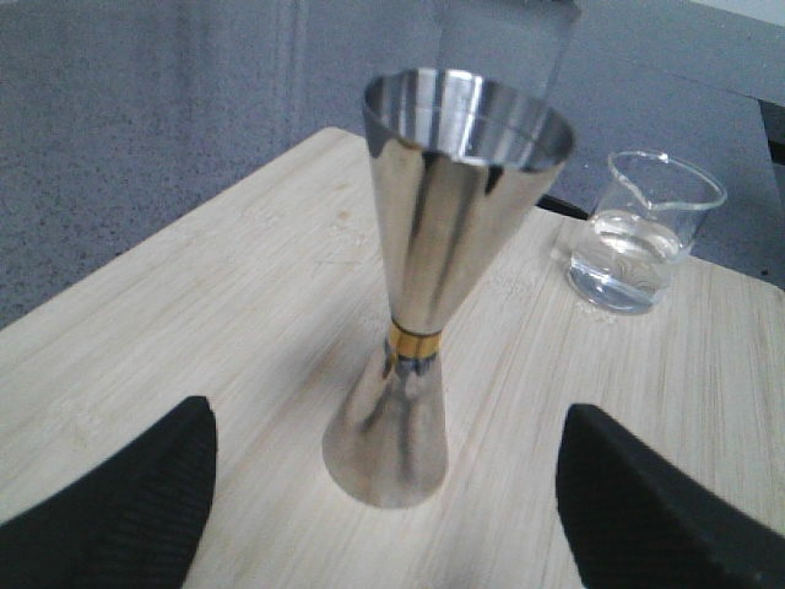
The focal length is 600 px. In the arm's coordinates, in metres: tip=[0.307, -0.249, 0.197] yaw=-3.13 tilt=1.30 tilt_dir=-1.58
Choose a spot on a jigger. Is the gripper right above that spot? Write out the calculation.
Jigger: at (483, 177)
Where the gripper would land: below the picture
Error right in the picture ≈ 0.011 m
Error up in the picture ≈ 0.027 m
Picture right, in the arm's axes = (cos(yaw), sin(yaw)) = (cos(-3.13), sin(-3.13)) = (-1.000, -0.012)
Picture up, in the arm's axes = (-sin(yaw), cos(yaw)) = (0.012, -1.000)
Move = error right × picture right + error up × picture up = 0.011 × (-1.000, -0.012) + 0.027 × (0.012, -1.000) = (-0.011, -0.027) m
Target = tip + move = (0.307, -0.249) + (-0.011, -0.027) = (0.296, -0.276) m
Length of the move = √((-0.011)² + (-0.027)²) = 0.029 m
Lined up (within 0.02 m)? 0.029 ≥ 0.02, so no
